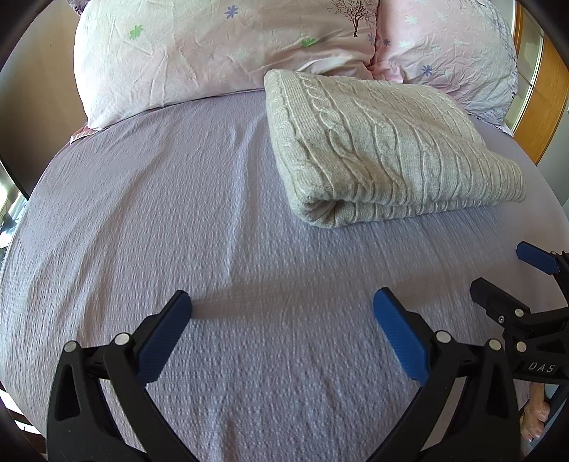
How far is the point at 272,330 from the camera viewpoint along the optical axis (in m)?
0.104

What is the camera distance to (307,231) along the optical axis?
136mm

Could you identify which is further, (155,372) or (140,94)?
(140,94)

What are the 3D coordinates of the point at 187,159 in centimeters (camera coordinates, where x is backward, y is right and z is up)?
(-17.6, -8.7, 6.8)

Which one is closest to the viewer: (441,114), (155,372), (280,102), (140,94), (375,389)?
(155,372)

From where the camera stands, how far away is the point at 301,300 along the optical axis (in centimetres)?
11.2

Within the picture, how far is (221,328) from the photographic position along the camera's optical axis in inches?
4.06

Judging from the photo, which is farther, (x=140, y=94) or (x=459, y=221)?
(x=140, y=94)

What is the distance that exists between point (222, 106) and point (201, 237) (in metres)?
0.200

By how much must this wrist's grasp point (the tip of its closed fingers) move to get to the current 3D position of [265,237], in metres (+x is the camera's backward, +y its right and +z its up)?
(-0.003, -0.011, 0.033)

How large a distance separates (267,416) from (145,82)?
377 millimetres

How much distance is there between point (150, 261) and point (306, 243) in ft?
0.333

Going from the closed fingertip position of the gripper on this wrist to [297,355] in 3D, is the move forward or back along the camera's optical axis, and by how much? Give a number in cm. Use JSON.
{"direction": "back", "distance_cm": 3.4}

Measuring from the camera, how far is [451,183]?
0.384 feet

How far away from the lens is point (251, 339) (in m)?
0.101

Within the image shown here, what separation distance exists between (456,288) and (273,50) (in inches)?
13.02

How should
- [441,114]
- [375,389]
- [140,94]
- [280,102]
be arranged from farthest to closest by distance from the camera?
[140,94], [441,114], [280,102], [375,389]

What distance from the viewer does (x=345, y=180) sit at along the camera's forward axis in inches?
4.21

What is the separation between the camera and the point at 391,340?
0.278 ft

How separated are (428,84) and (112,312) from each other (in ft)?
1.813

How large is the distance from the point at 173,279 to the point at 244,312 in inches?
1.91

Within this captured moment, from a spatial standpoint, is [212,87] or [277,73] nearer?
[277,73]

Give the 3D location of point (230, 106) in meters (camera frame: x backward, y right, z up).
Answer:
(-0.239, -0.067, 0.162)

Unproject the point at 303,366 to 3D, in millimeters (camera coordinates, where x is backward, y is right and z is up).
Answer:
(-93, 10, -65)

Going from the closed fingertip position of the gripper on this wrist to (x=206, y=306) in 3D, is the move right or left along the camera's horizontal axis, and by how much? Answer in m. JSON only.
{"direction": "left", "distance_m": 0.042}

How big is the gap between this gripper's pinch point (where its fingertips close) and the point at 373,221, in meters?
0.076

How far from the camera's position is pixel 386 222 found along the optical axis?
0.140 metres
